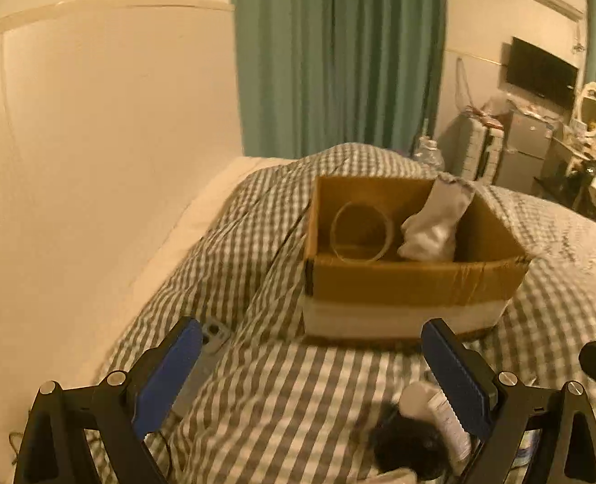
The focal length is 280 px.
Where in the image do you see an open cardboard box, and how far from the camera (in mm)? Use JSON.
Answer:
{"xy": [412, 286], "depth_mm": 214}

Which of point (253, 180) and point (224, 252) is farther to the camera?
point (253, 180)

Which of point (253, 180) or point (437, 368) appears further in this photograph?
point (253, 180)

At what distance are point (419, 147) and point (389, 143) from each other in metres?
0.61

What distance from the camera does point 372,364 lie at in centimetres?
25.4

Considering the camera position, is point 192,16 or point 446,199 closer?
point 446,199

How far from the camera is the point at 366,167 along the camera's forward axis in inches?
21.82

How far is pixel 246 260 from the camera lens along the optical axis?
18.96 inches

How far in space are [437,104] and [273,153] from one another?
1.63 meters

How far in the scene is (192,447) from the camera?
207 millimetres

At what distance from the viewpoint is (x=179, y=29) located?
1.634ft

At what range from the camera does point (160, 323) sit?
0.41m

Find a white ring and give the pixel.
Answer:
(362, 232)

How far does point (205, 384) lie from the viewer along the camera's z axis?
287 millimetres

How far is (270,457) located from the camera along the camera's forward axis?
184mm

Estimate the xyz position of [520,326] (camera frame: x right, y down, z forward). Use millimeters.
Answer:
(242, 93, 224)

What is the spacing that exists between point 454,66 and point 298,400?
254.3 cm

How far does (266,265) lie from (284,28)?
4.160ft

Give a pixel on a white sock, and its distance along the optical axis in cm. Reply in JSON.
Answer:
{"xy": [433, 222], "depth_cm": 33.1}

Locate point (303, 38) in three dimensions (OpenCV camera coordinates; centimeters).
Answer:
(1.8, -120.9, 134.6)
